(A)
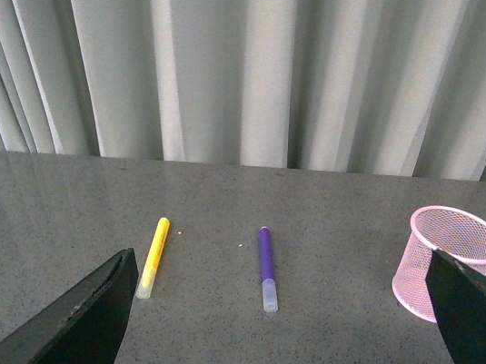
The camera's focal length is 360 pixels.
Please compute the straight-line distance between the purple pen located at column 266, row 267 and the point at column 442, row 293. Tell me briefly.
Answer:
I'd say 347 millimeters.
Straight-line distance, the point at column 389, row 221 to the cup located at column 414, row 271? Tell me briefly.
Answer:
About 173 millimeters.
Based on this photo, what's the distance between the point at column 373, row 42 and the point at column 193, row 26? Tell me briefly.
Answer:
282 millimeters or so.
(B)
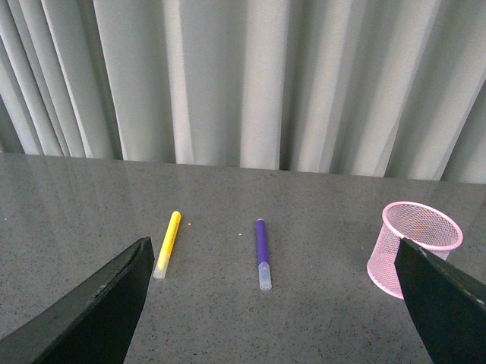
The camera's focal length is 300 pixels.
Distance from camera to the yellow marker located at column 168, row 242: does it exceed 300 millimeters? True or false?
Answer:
true
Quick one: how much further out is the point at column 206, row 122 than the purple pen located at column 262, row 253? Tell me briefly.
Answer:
193 millimeters behind.
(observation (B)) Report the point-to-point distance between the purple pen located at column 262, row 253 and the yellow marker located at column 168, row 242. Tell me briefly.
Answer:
Approximately 137 millimeters.
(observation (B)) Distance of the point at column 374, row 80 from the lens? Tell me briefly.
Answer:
I'd say 593 millimeters.
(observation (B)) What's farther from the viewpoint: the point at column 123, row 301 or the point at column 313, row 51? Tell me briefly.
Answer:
The more distant is the point at column 313, row 51.
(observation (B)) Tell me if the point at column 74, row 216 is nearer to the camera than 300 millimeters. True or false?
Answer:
false
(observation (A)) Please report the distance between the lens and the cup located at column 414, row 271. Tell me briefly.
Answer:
382 millimeters from the camera.
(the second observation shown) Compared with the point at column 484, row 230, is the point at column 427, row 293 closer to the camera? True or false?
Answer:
true
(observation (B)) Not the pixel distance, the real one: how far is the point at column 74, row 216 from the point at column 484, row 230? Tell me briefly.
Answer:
About 703 millimeters apart.
